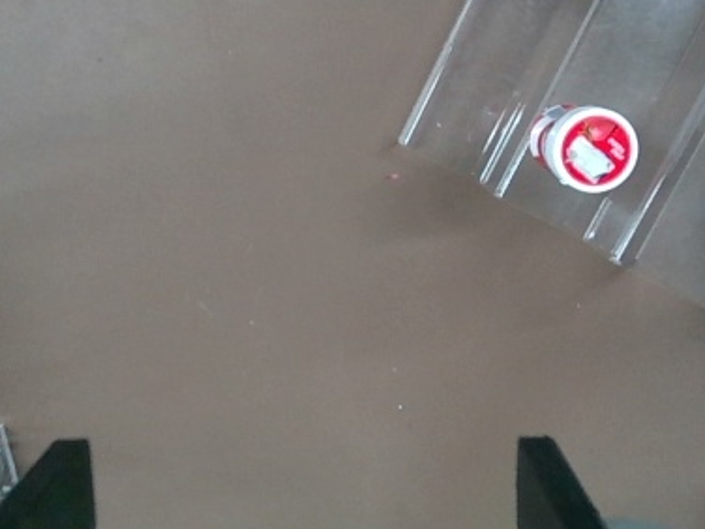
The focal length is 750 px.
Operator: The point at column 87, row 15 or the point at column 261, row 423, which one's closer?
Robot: point at column 87, row 15
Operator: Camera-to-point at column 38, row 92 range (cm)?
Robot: 61.0
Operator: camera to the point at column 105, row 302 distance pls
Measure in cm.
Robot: 65.6
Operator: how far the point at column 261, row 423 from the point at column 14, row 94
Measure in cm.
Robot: 35.3
